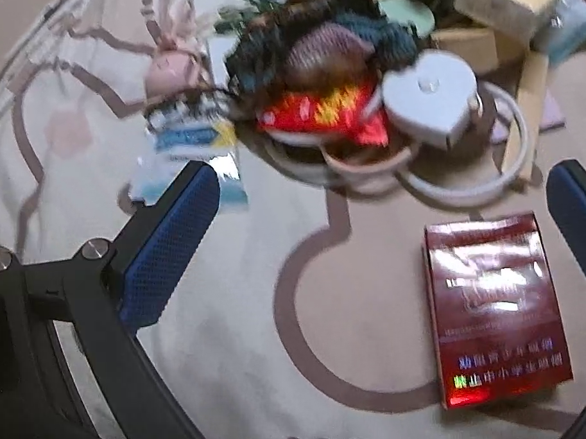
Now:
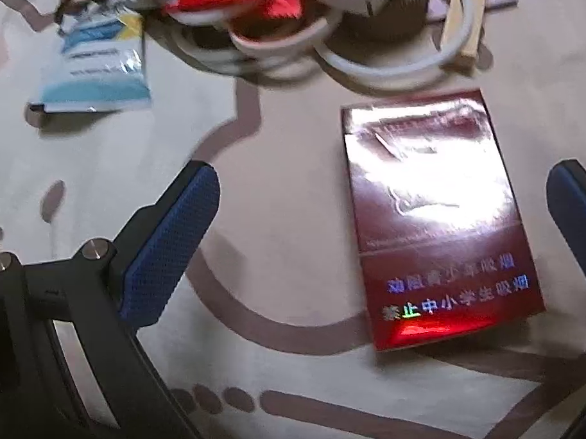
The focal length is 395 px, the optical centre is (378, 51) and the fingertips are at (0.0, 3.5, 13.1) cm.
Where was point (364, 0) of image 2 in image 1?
[444, 138]
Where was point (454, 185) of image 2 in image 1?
[511, 288]
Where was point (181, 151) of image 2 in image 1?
[279, 254]
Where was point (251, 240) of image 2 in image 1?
[346, 327]
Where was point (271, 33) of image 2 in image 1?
[357, 153]
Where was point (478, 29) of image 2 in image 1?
[532, 152]
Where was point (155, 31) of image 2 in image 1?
[246, 139]
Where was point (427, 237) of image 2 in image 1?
[489, 327]
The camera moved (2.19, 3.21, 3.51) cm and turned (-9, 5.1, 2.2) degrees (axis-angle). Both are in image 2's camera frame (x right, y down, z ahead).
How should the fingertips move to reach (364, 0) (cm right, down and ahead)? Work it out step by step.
Match in image 1: (444, 138)
Lens distortion: small
Without the rotation = (444, 138) rotated by (9, -5.1, -2.2) degrees = (409, 72)
Parallax in y = 72 − 0 = 72 px
Pixels from centre = 72 − 51 = 21 px
Depth = (focal length × move down − pixels from centre × move ahead) / parallax = (395 × 3.21 − 21 × 3.51) / 72 = (1267.95 − 73.71) / 72 = 1194.24 / 72 = 16.6 cm
Right of the camera = (x − centre x) × depth / focal length = (364 − 378) × 16.6 / 395 = -0.6 cm
Down from the camera = (y − centre y) × depth / focal length = (0 − 51) × 16.6 / 395 = -2.1 cm
Offset = (right, down, depth) − fingertips = (-0.6, -2.1, 16.6) − (0.0, 3.5, 13.1) = (-0.6, -5.6, 3.5) cm
Between the fingers? no
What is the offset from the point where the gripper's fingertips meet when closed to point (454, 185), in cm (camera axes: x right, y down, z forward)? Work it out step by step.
Match in image 1: (511, 288)
Lens distortion: too large to triangulate
Depth ≈ 12.1 cm
Right of the camera ≈ 2.4 cm
Down from the camera ≈ 4.3 cm
Offset = (right, down, depth) − fingertips = (2.4, 4.3, 12.1) − (0.0, 3.5, 13.1) = (2.4, 0.8, -1.0) cm
Between the fingers? maybe
